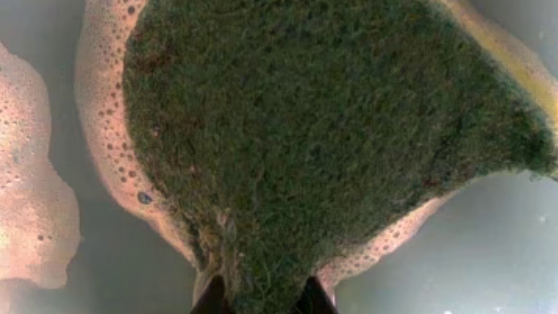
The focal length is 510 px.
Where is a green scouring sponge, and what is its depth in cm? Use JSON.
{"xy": [324, 103], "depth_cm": 8.0}
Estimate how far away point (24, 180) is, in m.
0.09
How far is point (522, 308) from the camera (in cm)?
9.8
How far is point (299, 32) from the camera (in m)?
0.08
